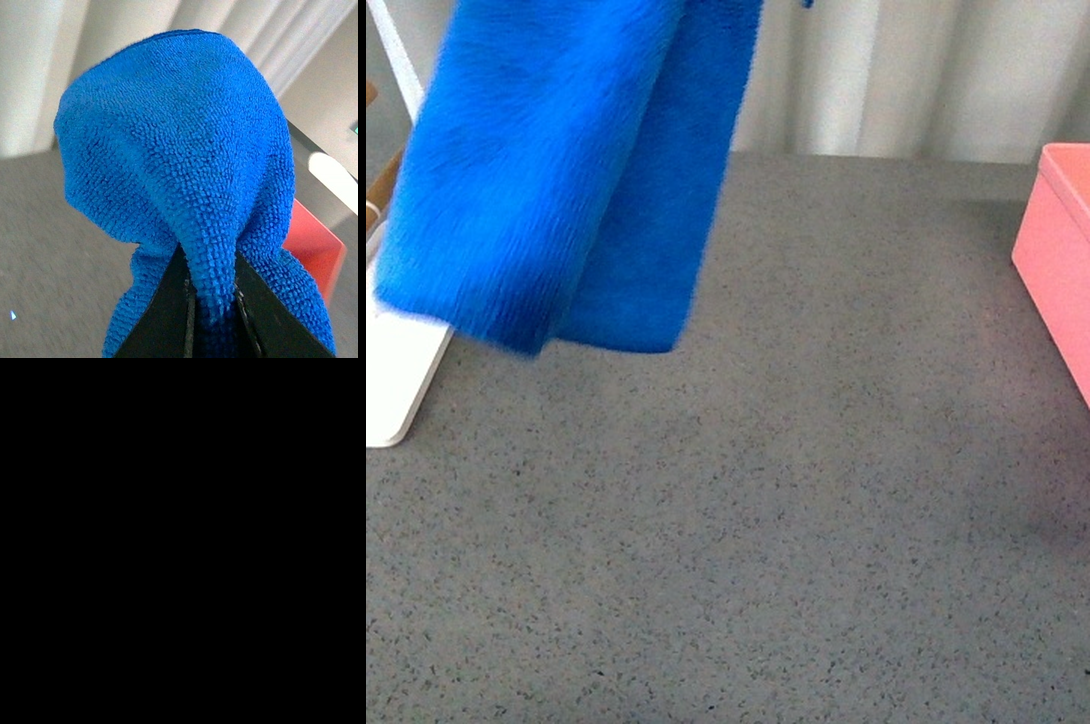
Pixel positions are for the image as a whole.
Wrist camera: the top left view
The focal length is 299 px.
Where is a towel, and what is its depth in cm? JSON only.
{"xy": [174, 149], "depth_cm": 9.3}
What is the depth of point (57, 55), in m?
0.364
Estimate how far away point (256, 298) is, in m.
0.067
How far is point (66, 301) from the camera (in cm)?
35.9
